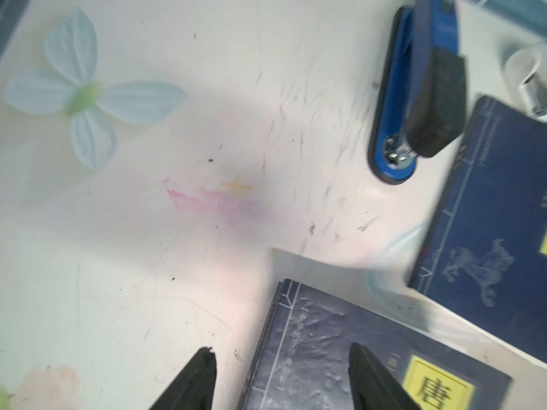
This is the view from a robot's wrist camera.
camera to the spot at pixel (187, 172) distance pls
(in cm) No need to be exact. -> Approximately 18 cm
From the camera's point of view, is the spot at pixel (228, 110) or the spot at pixel (251, 351) farther away? -> The spot at pixel (228, 110)
Does the spot at pixel (86, 152) lie beyond 38 cm of the camera? (Y/N) -> N
So how far away from us is the spot at pixel (398, 336) in this picture, in cm? No need to be exact. -> Approximately 14 cm
Work out how far the spot at pixel (173, 57) is from the camera's viewpoint. (in cm) No need to be exact. -> Approximately 19 cm
Say how far the spot at pixel (187, 172) is from the spot at pixel (173, 57). (in cm) No need to be exact. -> Approximately 9 cm
Depth reading at the spot at pixel (78, 157), in cm? No need to be exact. -> Approximately 17 cm
